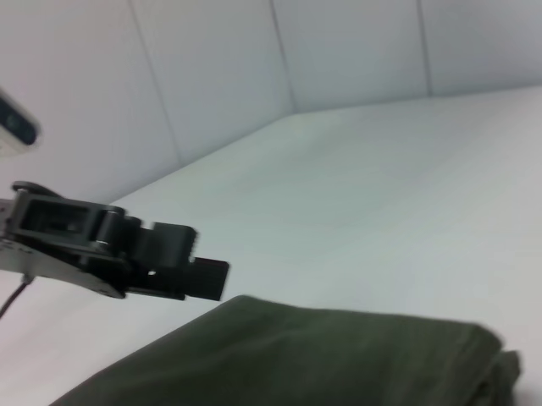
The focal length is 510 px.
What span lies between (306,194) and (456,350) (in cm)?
42.4

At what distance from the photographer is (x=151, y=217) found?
82.7cm

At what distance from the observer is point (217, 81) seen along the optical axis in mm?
1194

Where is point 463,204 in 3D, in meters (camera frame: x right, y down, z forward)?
(0.204, -0.001, 0.559)

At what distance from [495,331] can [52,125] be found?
82.3cm

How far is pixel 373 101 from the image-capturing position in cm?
119.9

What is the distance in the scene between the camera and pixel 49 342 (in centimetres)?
50.6

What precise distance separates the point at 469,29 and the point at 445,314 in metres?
0.772

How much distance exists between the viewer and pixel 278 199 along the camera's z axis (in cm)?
74.4

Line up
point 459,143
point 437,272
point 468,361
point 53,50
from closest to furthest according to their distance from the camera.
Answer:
point 468,361
point 437,272
point 459,143
point 53,50

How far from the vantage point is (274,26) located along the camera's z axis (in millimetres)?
1297

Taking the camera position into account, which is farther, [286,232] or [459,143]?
[459,143]

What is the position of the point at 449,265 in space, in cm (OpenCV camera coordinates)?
(15.1, 5.3, 44.8)

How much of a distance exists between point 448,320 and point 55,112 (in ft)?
2.639

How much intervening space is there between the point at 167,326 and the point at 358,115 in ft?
2.565

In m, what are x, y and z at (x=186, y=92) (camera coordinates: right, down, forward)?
(-0.196, -0.248, 1.135)

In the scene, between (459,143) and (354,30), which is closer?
(459,143)

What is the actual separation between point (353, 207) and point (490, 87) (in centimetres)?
54.3

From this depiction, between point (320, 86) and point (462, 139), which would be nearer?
point (462, 139)

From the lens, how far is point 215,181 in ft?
3.090

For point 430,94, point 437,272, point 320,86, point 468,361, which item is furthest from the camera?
point 320,86

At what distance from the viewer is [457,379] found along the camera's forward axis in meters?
0.305

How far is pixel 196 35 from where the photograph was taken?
114.1 centimetres
